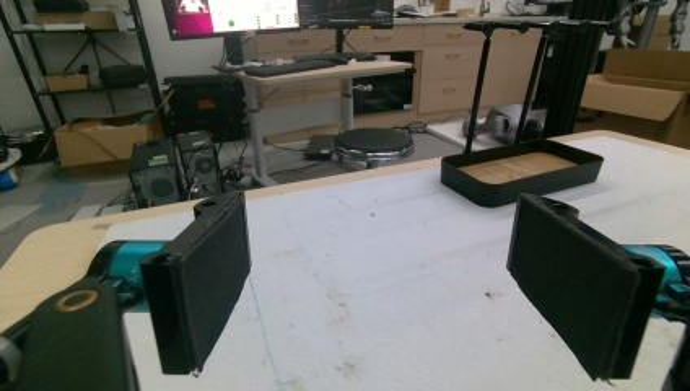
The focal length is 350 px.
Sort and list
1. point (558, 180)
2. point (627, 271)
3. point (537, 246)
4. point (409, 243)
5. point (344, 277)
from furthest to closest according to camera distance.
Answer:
point (558, 180)
point (409, 243)
point (344, 277)
point (537, 246)
point (627, 271)

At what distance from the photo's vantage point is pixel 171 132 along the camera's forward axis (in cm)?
260.4

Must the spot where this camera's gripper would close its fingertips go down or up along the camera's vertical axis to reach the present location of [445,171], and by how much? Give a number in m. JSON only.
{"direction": "up", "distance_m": 0.038}

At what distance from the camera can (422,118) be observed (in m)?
3.067

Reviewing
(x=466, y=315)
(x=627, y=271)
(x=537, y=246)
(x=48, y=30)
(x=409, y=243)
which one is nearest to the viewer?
(x=627, y=271)

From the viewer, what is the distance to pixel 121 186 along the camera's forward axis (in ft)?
6.792

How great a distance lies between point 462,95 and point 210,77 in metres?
2.072

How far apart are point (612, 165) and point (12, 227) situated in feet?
7.546

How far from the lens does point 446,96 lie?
3.047 meters

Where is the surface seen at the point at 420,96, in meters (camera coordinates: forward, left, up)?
(2.974, -0.634, 0.832)

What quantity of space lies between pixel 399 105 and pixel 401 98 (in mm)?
55

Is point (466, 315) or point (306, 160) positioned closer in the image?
point (466, 315)

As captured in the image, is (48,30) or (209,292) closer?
(209,292)

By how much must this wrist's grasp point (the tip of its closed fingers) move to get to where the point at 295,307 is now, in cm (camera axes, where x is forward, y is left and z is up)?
(15.9, 4.8, -7.8)

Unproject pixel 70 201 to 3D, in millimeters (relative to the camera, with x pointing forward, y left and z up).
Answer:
(1907, 1495, -29)

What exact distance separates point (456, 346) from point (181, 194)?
141.6 centimetres

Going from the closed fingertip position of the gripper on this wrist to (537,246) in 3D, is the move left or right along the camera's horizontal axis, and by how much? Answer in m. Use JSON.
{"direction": "right", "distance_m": 0.038}

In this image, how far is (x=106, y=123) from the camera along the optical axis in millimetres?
2362

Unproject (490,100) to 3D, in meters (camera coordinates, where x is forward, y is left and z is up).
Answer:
(3.051, -1.259, 0.828)

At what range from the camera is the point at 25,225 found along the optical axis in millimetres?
1679

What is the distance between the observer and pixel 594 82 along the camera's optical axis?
1.711m

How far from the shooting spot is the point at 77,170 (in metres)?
2.215

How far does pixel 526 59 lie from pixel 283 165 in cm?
226.6

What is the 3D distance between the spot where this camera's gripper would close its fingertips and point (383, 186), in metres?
0.353

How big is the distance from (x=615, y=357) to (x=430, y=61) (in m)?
3.080

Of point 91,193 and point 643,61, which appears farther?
point 91,193

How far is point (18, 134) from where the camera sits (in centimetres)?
239.6
